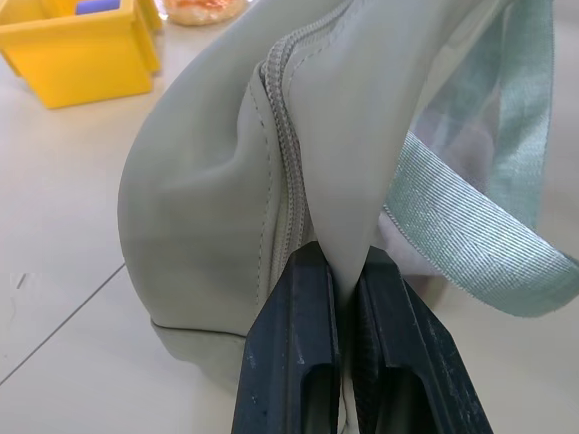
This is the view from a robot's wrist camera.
distance camera to point column 247, row 185 = 4 inches
point column 336, row 131 depth (from camera) = 3 inches
depth at point column 338, row 146 = 3 inches
depth reading for point column 406, row 64 = 3 inches
estimated depth of point column 547, row 258 = 3 inches
distance from point column 336, row 131 to point column 547, row 258 = 2 inches
point column 291, row 279 observed depth = 3 inches
